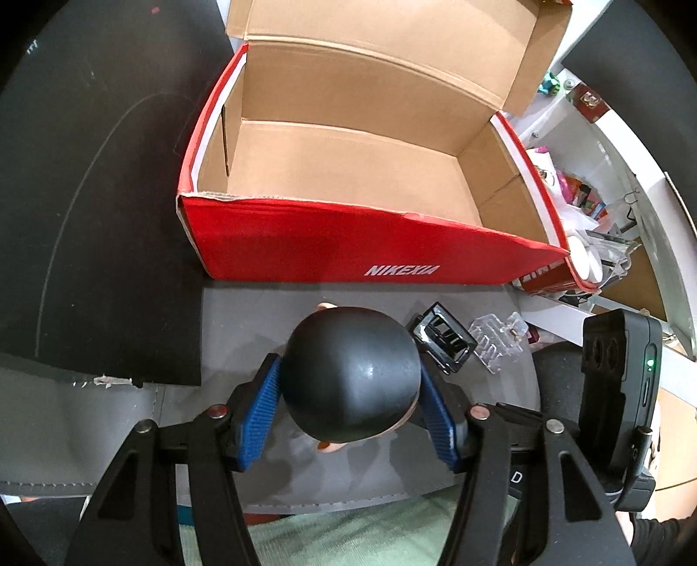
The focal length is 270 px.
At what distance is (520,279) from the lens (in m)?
0.285

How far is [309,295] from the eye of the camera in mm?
207

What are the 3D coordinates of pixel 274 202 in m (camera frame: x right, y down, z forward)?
(-0.033, -0.039, 0.108)

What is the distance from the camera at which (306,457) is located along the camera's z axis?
158 mm

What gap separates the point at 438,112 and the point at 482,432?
0.339 meters

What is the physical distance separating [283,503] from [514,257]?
263 mm

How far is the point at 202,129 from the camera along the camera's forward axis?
0.367 feet

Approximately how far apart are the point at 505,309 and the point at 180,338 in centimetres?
31.6

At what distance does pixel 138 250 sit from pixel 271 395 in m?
0.093

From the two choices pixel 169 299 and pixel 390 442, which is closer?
pixel 169 299

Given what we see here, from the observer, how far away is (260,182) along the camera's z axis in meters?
0.229

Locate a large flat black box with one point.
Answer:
[86, 195]

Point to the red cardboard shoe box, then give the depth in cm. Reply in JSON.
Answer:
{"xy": [349, 248], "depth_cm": 15.9}

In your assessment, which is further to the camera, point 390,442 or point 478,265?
point 478,265

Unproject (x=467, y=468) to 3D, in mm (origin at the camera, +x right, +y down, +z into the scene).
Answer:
(34, 50, 59)

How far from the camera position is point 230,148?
0.668ft

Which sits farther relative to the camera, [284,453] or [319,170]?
[319,170]

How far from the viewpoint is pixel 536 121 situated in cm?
26.2

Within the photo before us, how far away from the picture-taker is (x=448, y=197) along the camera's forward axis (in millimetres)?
306
